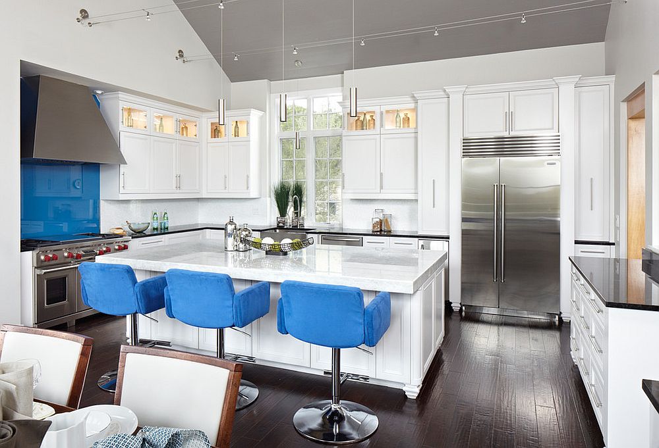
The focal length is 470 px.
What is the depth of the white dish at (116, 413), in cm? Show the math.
Endpoints: (86, 407), (133, 433)
Physical size ~ 14.9 cm
Size in the image = sqrt((133 - 86)**2 + (433 - 407)**2) = 54 px
Depth = focal length * physical size / size in the image = 470 * 14.9 / 54 = 129.7 cm
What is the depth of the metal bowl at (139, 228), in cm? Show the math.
Endpoints: (126, 223), (150, 224)
Physical size ~ 31.9 cm
Size in the image = sqrt((150 - 126)**2 + (224 - 223)**2) = 24 px
Depth = focal length * physical size / size in the image = 470 * 31.9 / 24 = 624.7 cm
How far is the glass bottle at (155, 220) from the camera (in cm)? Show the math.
Endpoints: (155, 210), (155, 231)
Physical size ~ 30.1 cm
Size in the image = 231 - 210 = 21 px
Depth = focal length * physical size / size in the image = 470 * 30.1 / 21 = 673.7 cm
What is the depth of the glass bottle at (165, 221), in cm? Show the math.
Endpoints: (164, 210), (164, 231)
Physical size ~ 31.7 cm
Size in the image = 231 - 210 = 21 px
Depth = focal length * physical size / size in the image = 470 * 31.7 / 21 = 709.5 cm
